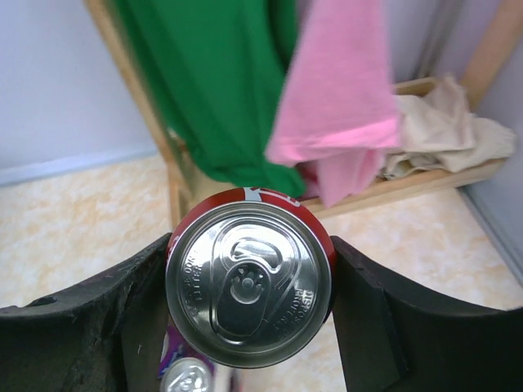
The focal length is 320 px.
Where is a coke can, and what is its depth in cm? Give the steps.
Location: (251, 260)
Opposite edges: (240, 367), (258, 188)
Apparent size = sqrt((258 - 240)**2 + (367 - 188)**2) = 180 px
Actual size ~ 6.1 cm
Depth = focal length * actual size / apparent size = 320 * 6.1 / 180 = 10.8 cm
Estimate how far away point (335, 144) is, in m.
0.24
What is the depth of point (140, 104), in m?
0.41
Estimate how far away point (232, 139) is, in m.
0.48
